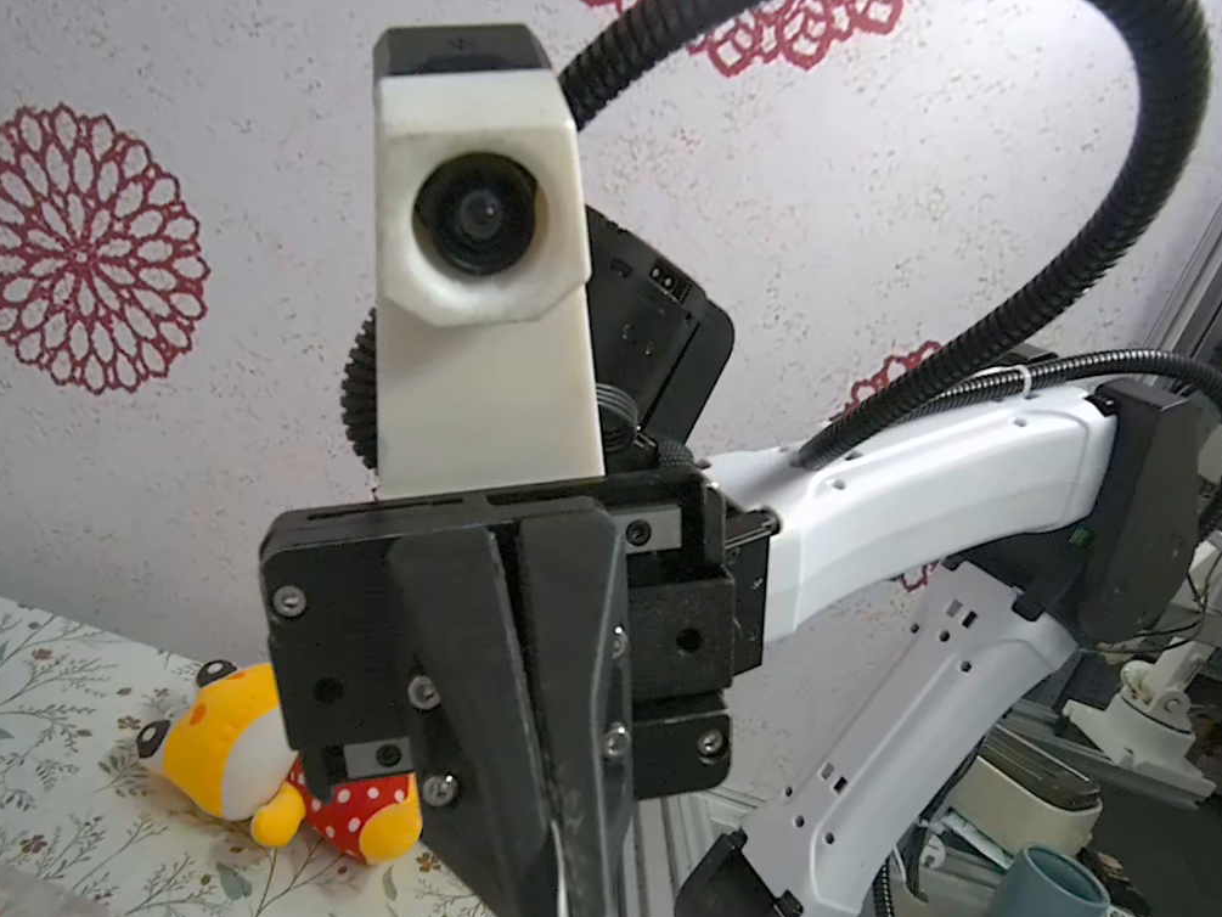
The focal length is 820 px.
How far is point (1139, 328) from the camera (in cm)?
63.2
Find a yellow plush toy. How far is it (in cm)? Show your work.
Position in the image: (227, 758)
Opposite edges: (192, 704), (391, 859)
Size in the image = √((391 - 192)² + (859 - 704)²) = 252 px
Physical size ≈ 16.5 cm
Distance from the camera = focal length · physical size / size in the image = 820 · 16.5 / 252 = 53.7 cm
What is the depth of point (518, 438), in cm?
16.5
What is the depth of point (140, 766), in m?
0.576
